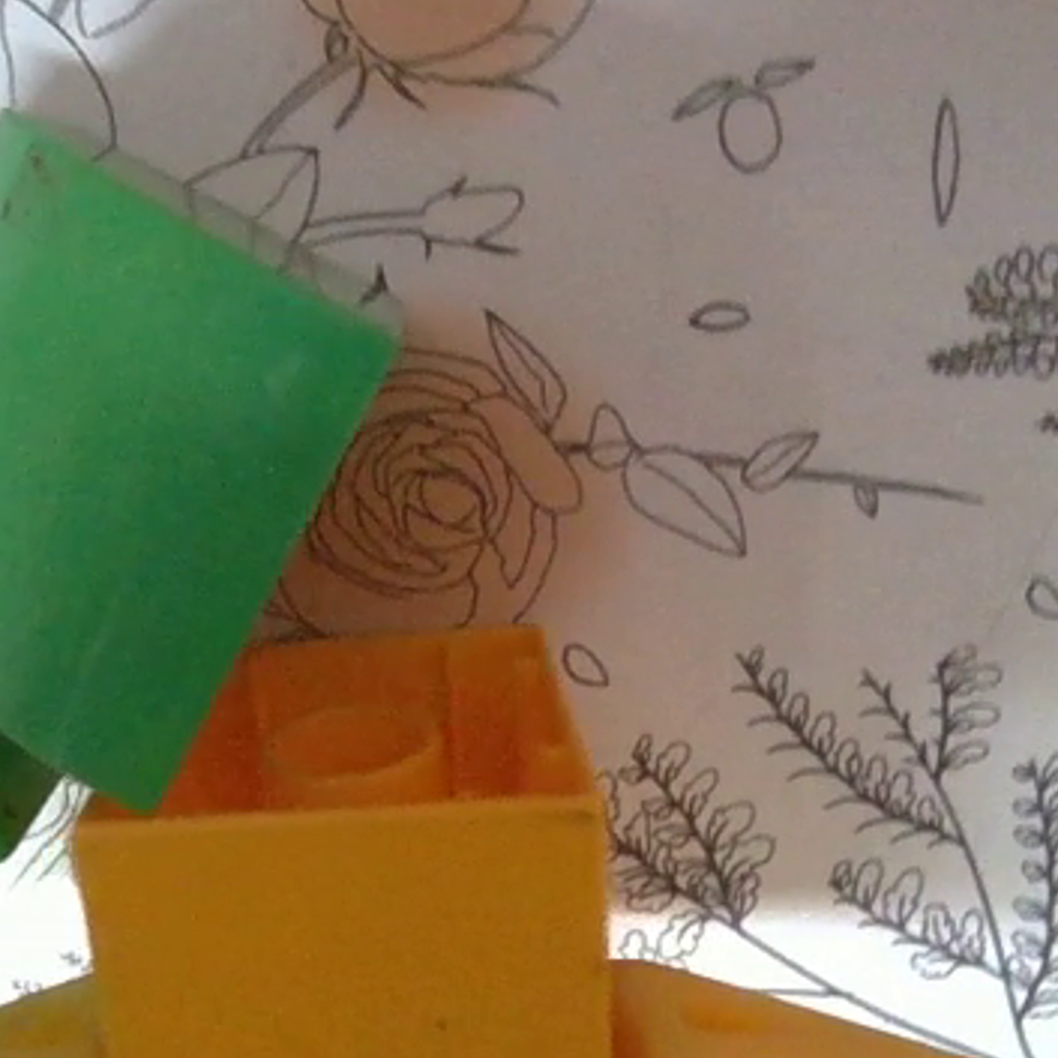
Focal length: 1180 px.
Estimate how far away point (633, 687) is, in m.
0.098
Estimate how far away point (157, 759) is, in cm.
6.8
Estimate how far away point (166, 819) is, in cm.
7.0
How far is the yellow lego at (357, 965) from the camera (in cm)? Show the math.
Actual span ≈ 3.1 cm
Opposite edges: (97, 972), (603, 959)
Span in the image = √((603 - 97)² + (972 - 959)²) = 506 px
Distance from the camera = focal length × actual span / span in the image = 1180 × 3.1 / 506 = 7.2 cm
